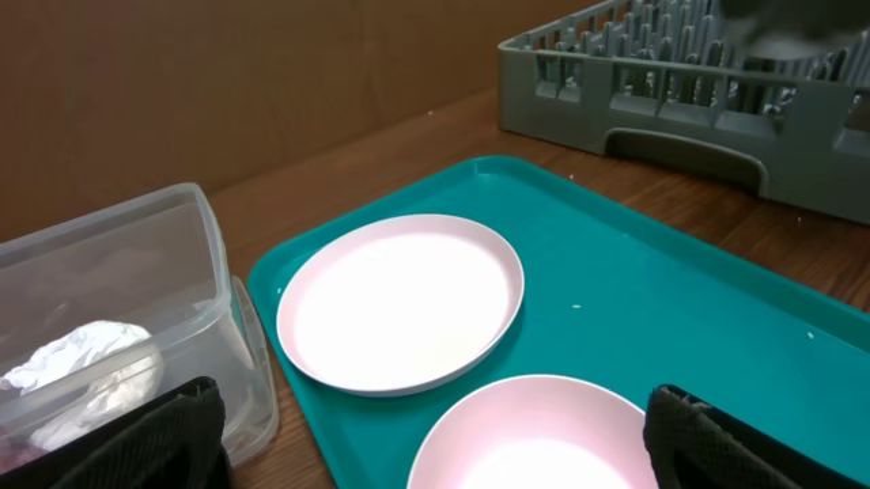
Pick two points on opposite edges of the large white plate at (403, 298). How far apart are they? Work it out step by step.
Real size ≈ 18.3 cm
Edge pixels: (278, 336), (522, 275)
Apparent size = √((522 - 278)² + (336 - 275)²) = 252 px
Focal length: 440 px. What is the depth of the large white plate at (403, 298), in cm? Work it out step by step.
Depth = focal length × real size / apparent size = 440 × 18.3 / 252 = 32.0 cm
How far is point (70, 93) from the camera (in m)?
0.458
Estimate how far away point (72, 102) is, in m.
0.462
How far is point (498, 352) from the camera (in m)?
0.297
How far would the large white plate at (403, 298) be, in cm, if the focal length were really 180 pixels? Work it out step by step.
Depth = focal length × real size / apparent size = 180 × 18.3 / 252 = 13.1 cm
